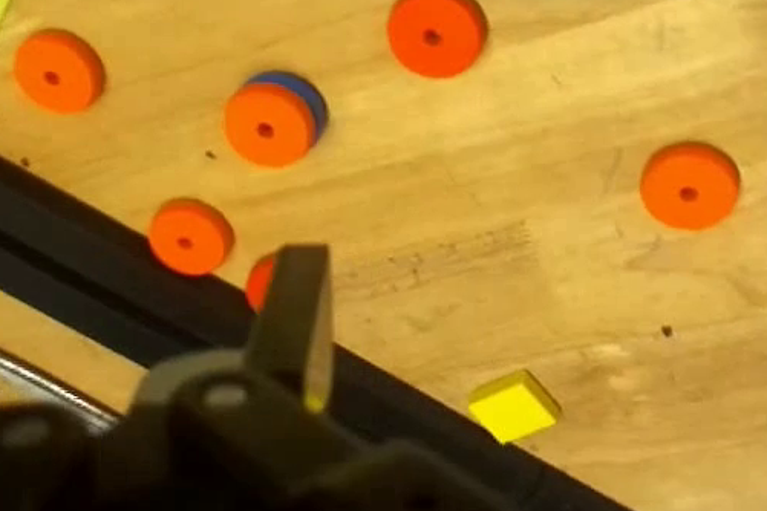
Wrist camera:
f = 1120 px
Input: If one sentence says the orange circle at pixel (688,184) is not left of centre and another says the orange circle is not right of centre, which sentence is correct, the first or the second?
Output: the first
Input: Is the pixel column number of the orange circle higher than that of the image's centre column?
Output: yes
